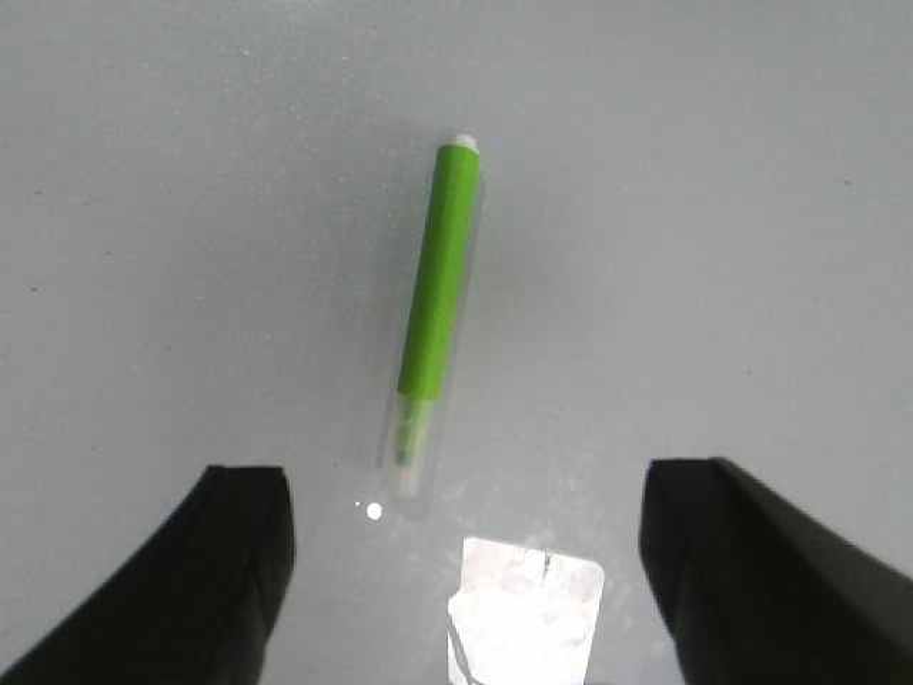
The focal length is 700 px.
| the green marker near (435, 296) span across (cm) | 1.5 |
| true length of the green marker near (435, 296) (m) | 0.136 |
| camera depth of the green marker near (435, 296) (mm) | 251 |
